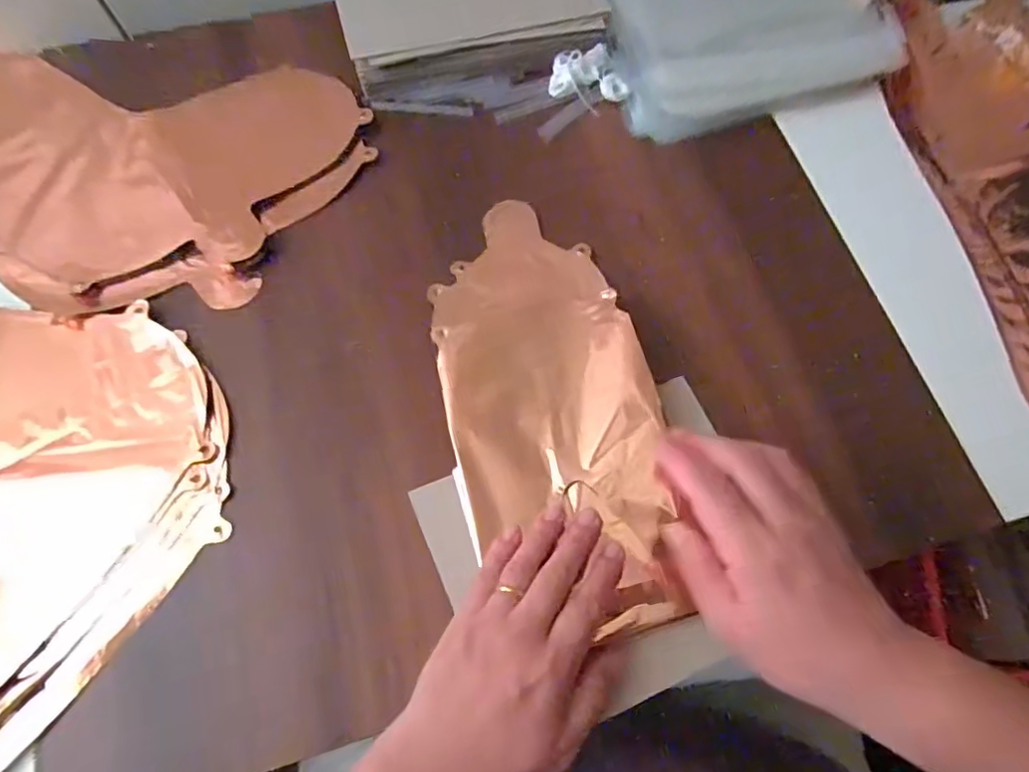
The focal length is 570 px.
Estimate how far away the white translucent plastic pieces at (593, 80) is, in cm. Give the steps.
Opposite edges: (547, 87), (628, 88)
True size ~ 6.4 cm
Apparent size = sqrt((628 - 547)**2 + (88 - 87)**2) = 81 px
Distance = focal length * true size / apparent size = 570 * 6.4 / 81 = 45.0 cm
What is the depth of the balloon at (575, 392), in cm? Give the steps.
Opposite edges: (518, 201), (604, 637)
True size ~ 27.9 cm
Apparent size = sqrt((604 - 518)**2 + (637 - 201)**2) = 444 px
Distance = focal length * true size / apparent size = 570 * 27.9 / 444 = 35.8 cm
